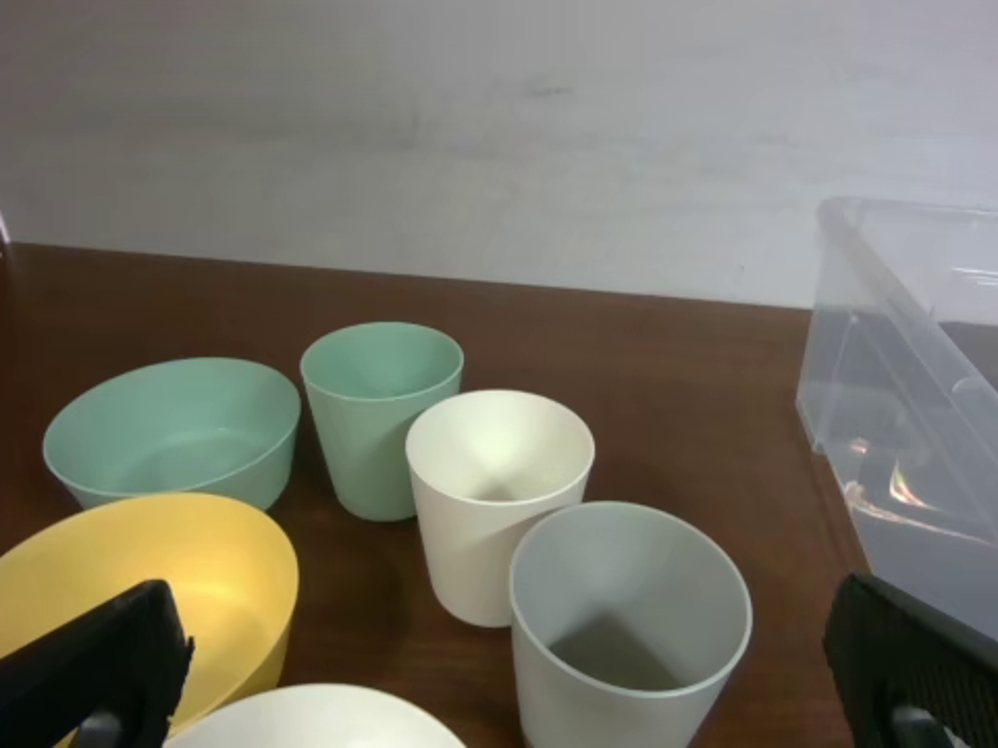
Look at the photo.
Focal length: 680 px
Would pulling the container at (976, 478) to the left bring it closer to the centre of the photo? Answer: yes
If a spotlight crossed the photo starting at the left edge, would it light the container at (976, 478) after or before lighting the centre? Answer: after
